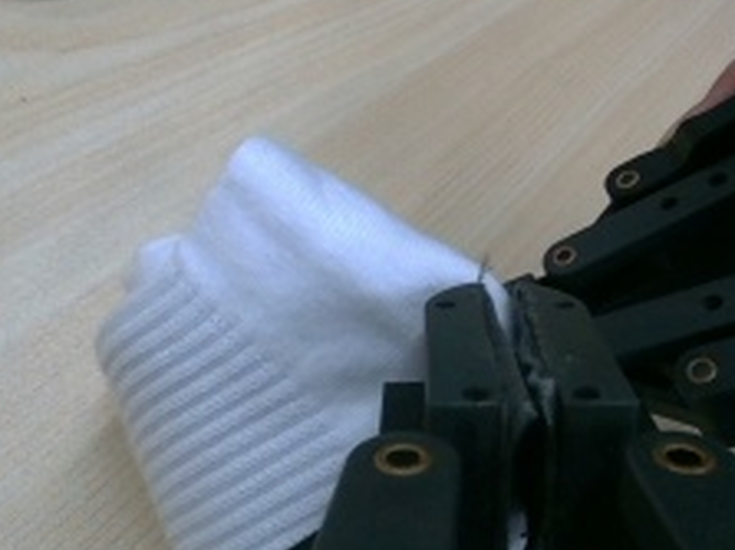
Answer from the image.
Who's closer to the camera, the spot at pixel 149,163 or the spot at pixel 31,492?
the spot at pixel 31,492
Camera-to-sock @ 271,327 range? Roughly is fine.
4 in
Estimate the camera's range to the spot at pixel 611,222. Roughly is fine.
6 in
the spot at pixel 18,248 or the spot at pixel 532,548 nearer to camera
the spot at pixel 532,548
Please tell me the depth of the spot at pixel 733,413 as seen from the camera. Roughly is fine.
4 in
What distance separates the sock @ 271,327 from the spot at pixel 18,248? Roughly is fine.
4 in
